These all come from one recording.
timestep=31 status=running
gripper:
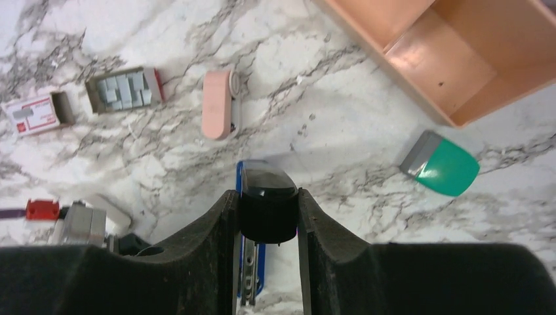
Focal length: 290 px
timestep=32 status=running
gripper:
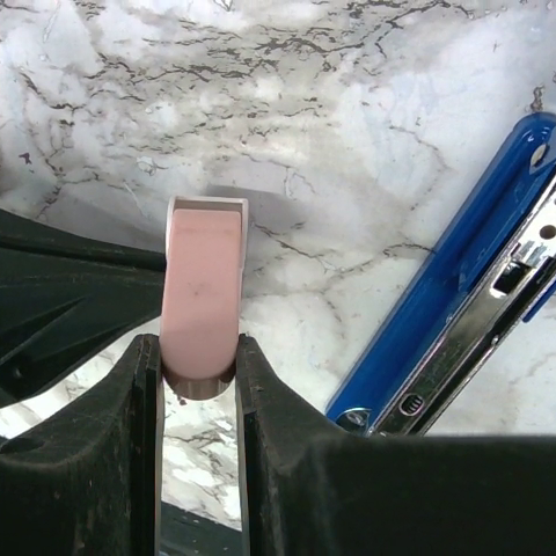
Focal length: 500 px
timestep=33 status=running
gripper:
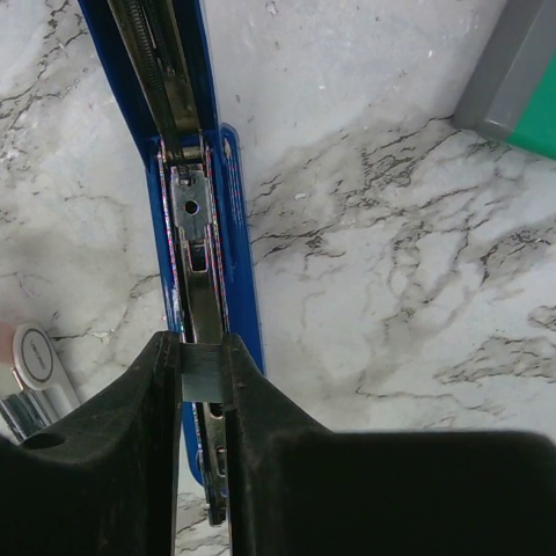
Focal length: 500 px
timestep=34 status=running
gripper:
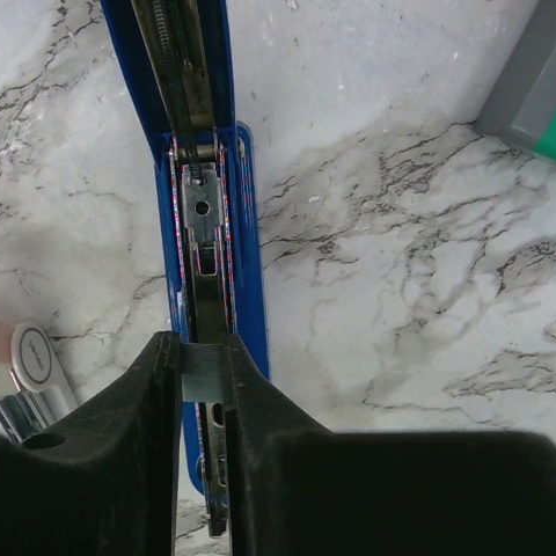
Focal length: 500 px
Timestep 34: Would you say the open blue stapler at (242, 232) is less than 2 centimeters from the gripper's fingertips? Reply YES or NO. NO
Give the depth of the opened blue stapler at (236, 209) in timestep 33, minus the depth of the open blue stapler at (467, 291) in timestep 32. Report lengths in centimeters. 2.2 centimeters
